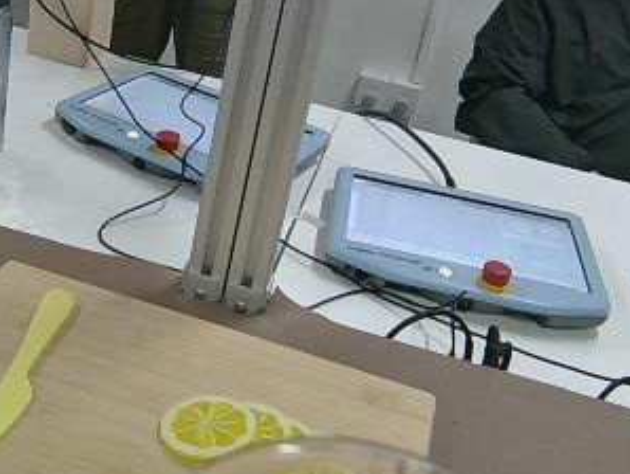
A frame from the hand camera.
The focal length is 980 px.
checking depth order, point <66, 83> or point <525, 9> nearer the camera? Answer in JSON.
=> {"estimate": "point <66, 83>"}
checking depth order, point <461, 453> or point <381, 53> nearer the camera? Answer in JSON.
=> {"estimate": "point <461, 453>"}
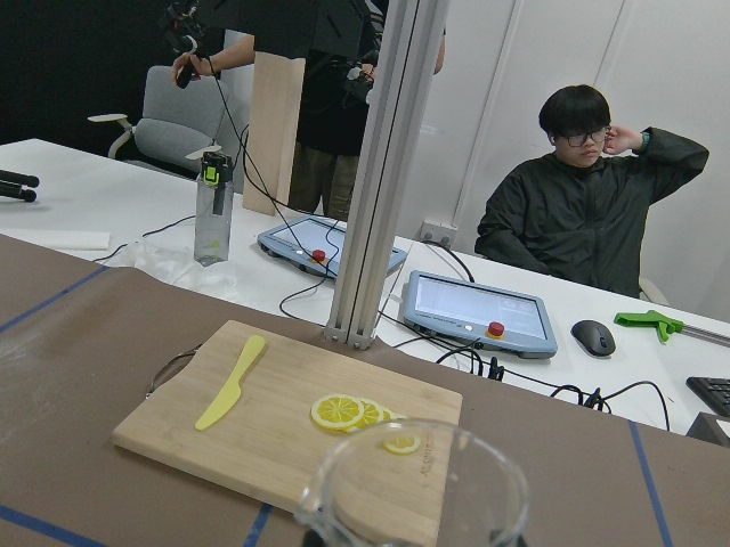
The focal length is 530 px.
checking depth order, point <140, 293> or point <259, 466> nearer the camera? Answer in JSON.
=> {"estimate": "point <259, 466>"}
checking depth order, point <159, 149> or point <451, 255> nearer the camera? Answer in JSON.
=> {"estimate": "point <451, 255>"}
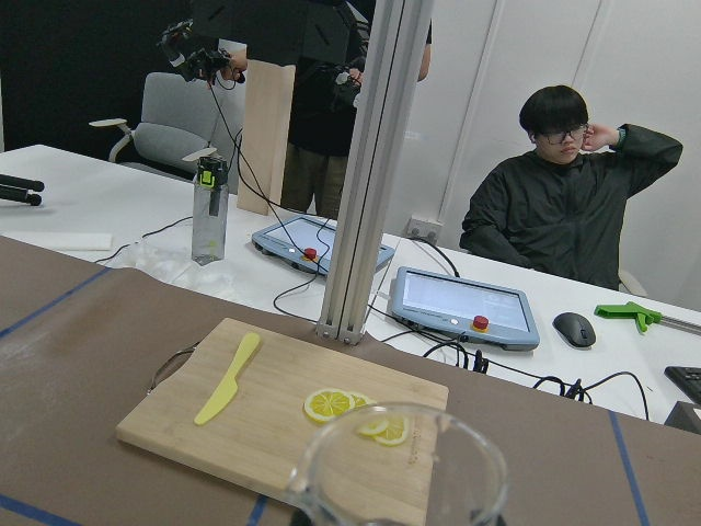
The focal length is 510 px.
checking depth order, point <641, 99> or point <506, 415> nearer the camera? Answer in JSON.
=> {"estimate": "point <506, 415>"}
checking depth order, point <558, 60> or point <566, 271> nearer the camera? Answer in JSON.
=> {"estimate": "point <566, 271>"}
